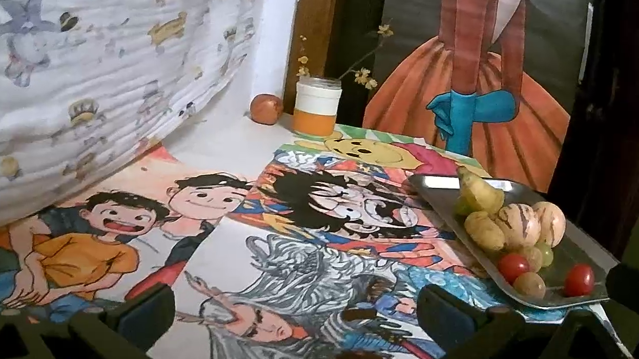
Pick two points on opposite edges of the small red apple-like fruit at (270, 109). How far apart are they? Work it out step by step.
True size ≈ 6.3 cm
Opposite edges: (249, 109), (282, 109)
Apparent size = 282 − 249 = 33 px
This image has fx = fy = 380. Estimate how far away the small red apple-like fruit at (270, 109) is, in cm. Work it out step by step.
Depth = focal length × true size ÷ apparent size = 380 × 6.3 ÷ 33 = 72.5 cm
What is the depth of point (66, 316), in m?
0.179
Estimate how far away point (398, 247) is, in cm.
33.8
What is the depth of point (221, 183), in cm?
41.6
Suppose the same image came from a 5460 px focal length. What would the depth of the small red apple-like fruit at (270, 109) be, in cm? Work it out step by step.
Depth = focal length × true size ÷ apparent size = 5460 × 6.3 ÷ 33 = 1042.4 cm
